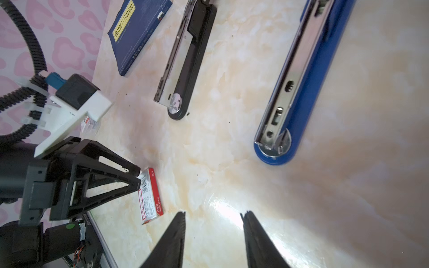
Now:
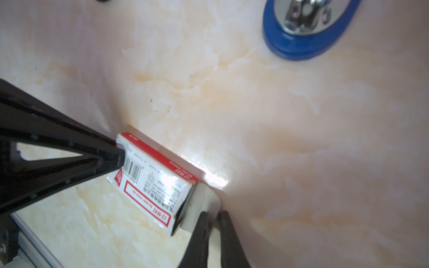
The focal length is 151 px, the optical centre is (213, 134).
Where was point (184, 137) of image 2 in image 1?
[214, 199]
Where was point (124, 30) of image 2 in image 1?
[186, 135]
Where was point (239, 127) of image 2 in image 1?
[246, 198]
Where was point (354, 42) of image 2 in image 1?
[300, 160]
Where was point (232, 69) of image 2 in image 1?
[241, 164]
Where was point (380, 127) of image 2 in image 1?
[321, 209]
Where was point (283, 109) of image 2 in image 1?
[269, 190]
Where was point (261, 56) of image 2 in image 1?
[255, 159]
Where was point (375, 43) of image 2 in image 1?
[310, 162]
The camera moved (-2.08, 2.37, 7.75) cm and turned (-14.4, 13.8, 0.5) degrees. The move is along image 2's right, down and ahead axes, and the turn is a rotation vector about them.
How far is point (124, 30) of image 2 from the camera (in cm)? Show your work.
In image 1: (186, 135)
Lens distortion: small, but non-square pixels can throw off triangulation
Depth ~ 11.2 cm
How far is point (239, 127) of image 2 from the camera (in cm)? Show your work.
In image 1: (246, 198)
Lens distortion: small
With the camera's turn undone = (246, 198) rotated by (14.4, -13.8, -0.5) degrees = (208, 156)
Shift in x = 208 - 239 = -31 px
Pixels from centre = 208 - 213 = -5 px
Depth = (focal length * move right - pixels from centre * move ahead) / shift = (151 * (-2.08) - (-5) * 7.75) / (-31) = (-314.08 - (-38.75)) / (-31) = -275.33 / (-31) = 8.9 cm
